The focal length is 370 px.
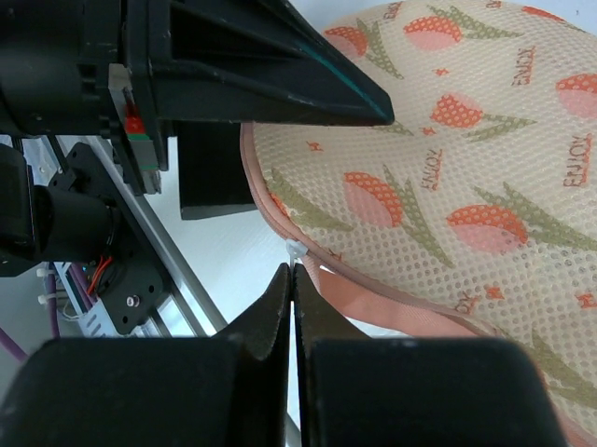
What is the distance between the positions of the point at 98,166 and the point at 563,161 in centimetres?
37.1

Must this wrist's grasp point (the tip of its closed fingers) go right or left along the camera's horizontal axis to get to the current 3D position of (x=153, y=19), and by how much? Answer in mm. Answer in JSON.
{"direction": "left", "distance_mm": 36}

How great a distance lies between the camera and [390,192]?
151 millimetres

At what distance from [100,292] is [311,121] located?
29.4cm

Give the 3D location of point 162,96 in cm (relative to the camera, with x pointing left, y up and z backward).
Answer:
(3.7, 3.5, -10.0)

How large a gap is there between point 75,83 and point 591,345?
208 millimetres

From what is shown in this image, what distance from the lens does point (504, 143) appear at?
15.9 centimetres

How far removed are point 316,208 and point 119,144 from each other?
0.076 metres

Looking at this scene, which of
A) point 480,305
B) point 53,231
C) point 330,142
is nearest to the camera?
point 480,305

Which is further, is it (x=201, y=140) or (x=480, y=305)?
(x=201, y=140)

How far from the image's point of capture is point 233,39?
111 mm

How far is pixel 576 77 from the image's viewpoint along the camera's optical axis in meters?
0.159

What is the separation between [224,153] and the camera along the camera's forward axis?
198 mm

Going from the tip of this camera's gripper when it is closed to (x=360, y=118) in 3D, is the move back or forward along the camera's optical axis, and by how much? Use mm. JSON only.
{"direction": "back", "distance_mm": 27}

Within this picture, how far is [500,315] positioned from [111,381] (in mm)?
142

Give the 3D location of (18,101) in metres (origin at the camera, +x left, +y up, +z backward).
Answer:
(0.102, 0.045, -0.132)

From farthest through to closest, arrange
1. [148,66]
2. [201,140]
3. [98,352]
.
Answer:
[201,140]
[148,66]
[98,352]

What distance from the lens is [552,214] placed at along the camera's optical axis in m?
0.143

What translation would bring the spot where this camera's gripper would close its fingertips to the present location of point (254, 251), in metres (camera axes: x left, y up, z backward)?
(0.030, 0.000, -0.124)

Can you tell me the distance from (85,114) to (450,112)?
0.510 feet

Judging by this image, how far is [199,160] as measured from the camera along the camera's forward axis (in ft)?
0.638

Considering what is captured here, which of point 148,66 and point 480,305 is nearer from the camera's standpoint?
point 148,66

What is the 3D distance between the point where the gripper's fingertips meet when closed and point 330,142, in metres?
0.060

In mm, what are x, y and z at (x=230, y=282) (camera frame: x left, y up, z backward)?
(50, -45, -279)

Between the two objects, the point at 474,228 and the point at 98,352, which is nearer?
the point at 98,352

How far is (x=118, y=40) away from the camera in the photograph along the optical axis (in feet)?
0.374

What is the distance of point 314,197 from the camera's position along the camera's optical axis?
149 mm
